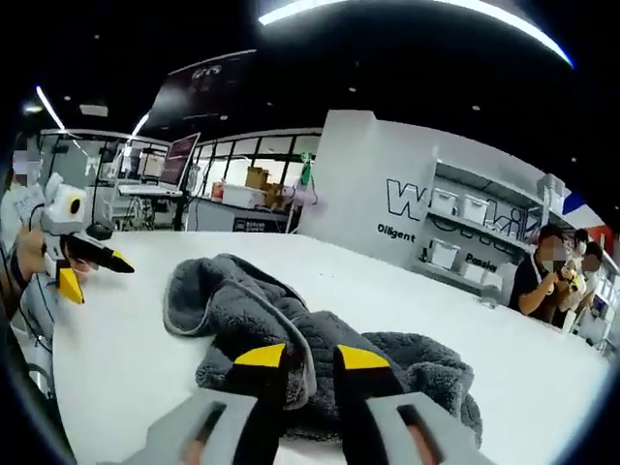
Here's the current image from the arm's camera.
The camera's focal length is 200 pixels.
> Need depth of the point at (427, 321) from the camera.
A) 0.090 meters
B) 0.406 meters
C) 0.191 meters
B) 0.406 meters
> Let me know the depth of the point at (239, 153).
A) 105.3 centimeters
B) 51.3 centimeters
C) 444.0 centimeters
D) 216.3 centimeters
C) 444.0 centimeters
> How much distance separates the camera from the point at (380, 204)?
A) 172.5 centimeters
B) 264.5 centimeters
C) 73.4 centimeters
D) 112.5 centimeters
B) 264.5 centimeters
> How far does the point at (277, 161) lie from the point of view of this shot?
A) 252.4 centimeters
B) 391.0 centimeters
B) 391.0 centimeters
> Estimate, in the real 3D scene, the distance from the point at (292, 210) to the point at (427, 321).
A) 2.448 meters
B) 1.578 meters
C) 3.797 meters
A) 2.448 meters
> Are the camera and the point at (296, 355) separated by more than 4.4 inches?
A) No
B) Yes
B) Yes
